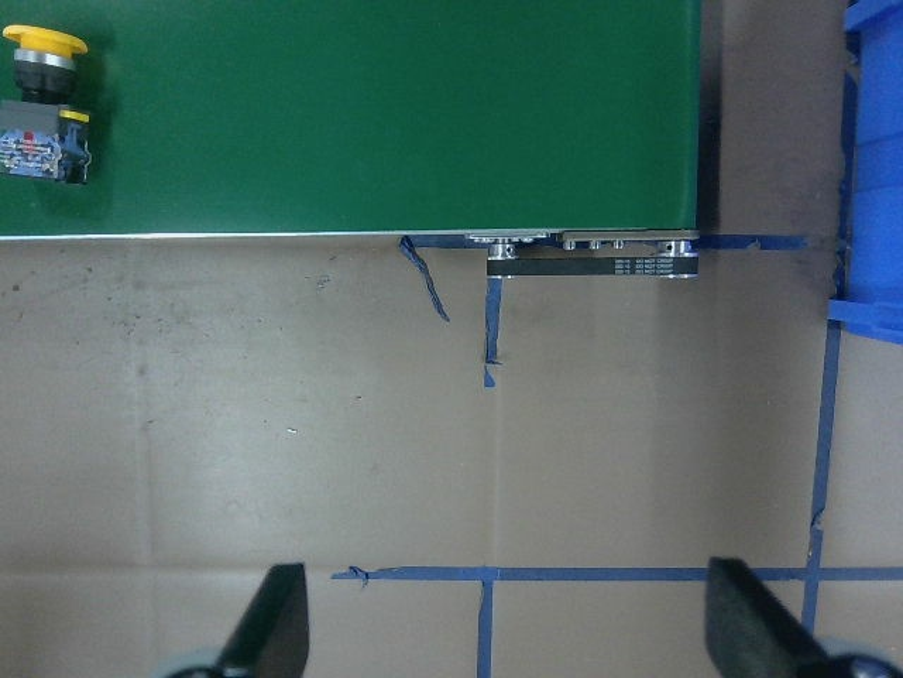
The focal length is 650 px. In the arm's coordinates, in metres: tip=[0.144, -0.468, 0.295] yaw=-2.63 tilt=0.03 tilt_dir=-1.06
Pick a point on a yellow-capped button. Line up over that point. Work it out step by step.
Yellow-capped button: pixel (35, 38)
Going straight down, the gripper lands at: (473, 396)
Error right in the picture ≈ -0.237 m
Error up in the picture ≈ 0.212 m
Picture right, in the arm's axes = (cos(yaw), sin(yaw)) = (cos(-2.63), sin(-2.63)) = (-0.872, -0.490)
Picture up, in the arm's axes = (-sin(yaw), cos(yaw)) = (0.490, -0.872)
Move = error right * picture right + error up * picture up = -0.237 * (-0.872, -0.490) + 0.212 * (0.490, -0.872) = (0.311, -0.069) m
Target = tip + move = (0.144, -0.468) + (0.311, -0.069) = (0.455, -0.537) m
Distance to move = sqrt(0.311^2 + (-0.069)^2) = 0.319 m
Already lined up (within 0.02 m)? 0.319 >= 0.02, so no
